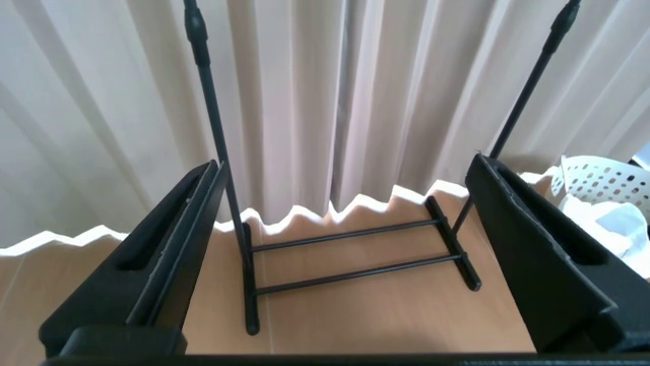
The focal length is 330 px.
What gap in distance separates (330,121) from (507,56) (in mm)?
583

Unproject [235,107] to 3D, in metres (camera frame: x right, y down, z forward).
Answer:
(-0.239, -0.209, 0.920)

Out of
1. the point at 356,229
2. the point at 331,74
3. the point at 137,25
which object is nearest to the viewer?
the point at 137,25

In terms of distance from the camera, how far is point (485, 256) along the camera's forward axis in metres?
1.225

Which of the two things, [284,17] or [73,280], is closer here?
[284,17]

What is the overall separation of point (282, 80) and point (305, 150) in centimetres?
26.9

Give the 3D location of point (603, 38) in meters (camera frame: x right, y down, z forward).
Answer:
(0.840, -0.431, 0.982)

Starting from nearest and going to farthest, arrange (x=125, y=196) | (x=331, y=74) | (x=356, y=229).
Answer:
(x=331, y=74) < (x=125, y=196) < (x=356, y=229)

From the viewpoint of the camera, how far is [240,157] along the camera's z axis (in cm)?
105.3

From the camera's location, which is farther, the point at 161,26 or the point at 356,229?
the point at 356,229

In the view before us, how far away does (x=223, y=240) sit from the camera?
1.243 m

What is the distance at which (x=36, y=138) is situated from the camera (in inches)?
34.69

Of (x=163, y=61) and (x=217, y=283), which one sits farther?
(x=217, y=283)

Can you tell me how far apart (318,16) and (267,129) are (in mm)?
328

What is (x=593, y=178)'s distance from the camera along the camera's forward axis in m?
1.182

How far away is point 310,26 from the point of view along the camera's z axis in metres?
0.808

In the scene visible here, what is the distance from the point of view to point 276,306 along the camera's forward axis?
107.9cm

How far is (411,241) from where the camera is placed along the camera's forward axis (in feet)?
4.149

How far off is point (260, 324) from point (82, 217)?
2.362ft

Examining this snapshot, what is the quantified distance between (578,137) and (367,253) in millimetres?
1001

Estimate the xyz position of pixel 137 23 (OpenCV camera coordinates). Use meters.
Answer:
(-0.402, -0.347, 0.723)

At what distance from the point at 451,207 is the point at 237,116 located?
93.8 cm

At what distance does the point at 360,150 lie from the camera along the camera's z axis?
114.6cm
